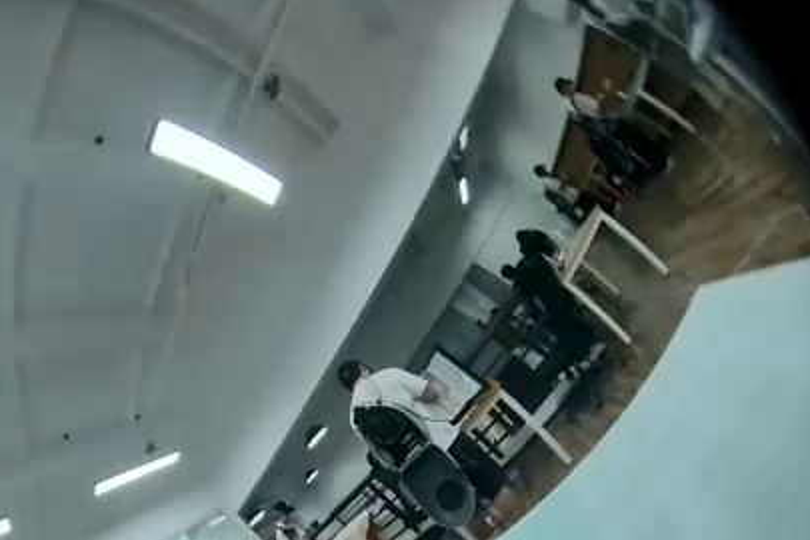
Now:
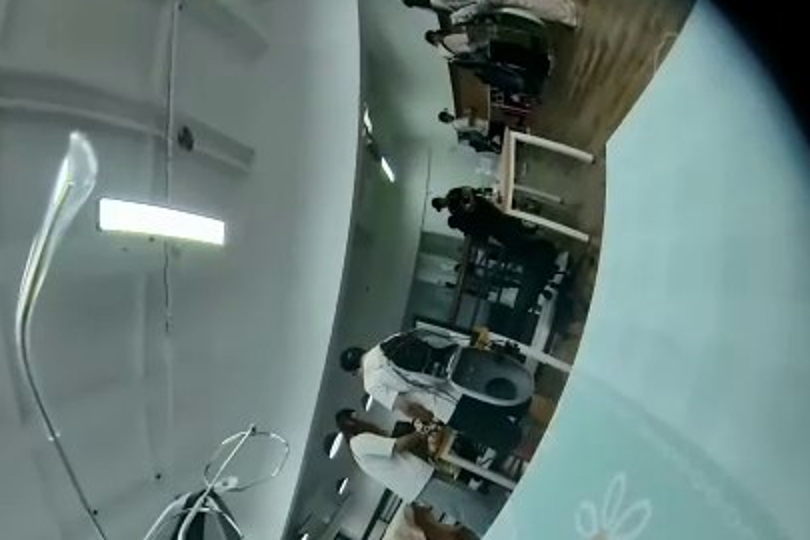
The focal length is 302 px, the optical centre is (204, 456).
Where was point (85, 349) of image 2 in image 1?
[98, 269]
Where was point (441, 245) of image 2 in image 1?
[487, 282]
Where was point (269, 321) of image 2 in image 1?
[293, 297]
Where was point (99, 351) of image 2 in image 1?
[112, 275]
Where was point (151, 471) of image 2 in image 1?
[131, 410]
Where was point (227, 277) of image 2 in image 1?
[267, 238]
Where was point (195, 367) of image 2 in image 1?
[205, 319]
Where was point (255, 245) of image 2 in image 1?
[305, 216]
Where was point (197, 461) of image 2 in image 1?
[178, 413]
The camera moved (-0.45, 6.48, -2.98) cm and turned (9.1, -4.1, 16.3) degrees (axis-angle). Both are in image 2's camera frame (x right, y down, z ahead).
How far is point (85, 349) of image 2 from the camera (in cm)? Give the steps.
Same point in image 1: (98, 269)
Lens distortion: too large to triangulate
Depth by eye ≈ 284.9 cm
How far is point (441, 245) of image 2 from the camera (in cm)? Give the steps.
Same point in image 1: (487, 282)
Lens distortion: too large to triangulate
Depth by eye ≈ 539.9 cm
